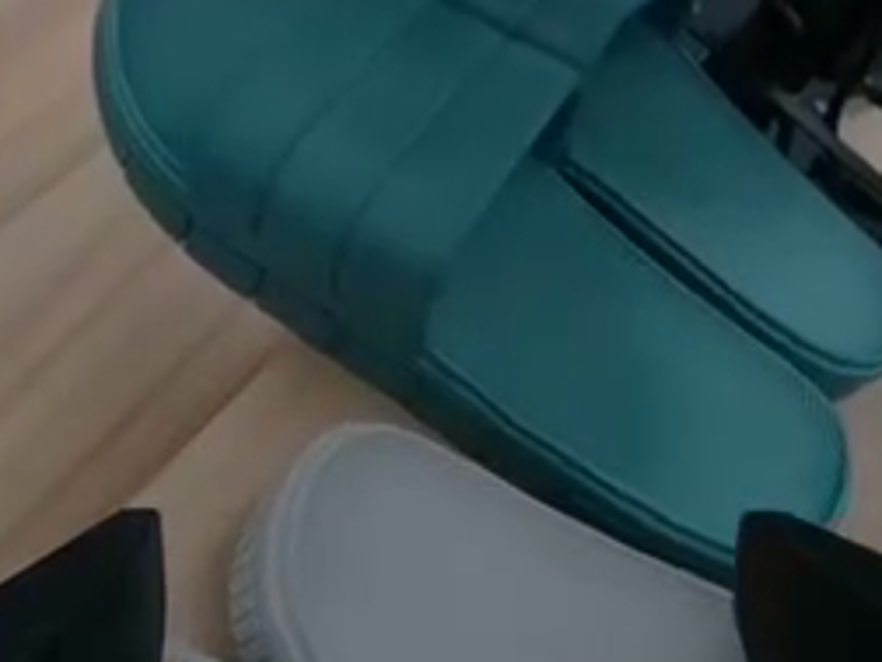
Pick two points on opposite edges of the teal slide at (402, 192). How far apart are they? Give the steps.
True size ≈ 25.0 cm
Edge pixels: (98, 26), (841, 433)
Size in pixels = sqrt((841 - 98)^2 + (433 - 26)^2) = 847 px
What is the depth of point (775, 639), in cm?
9.9
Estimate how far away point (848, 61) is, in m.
0.602
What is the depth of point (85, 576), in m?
0.090
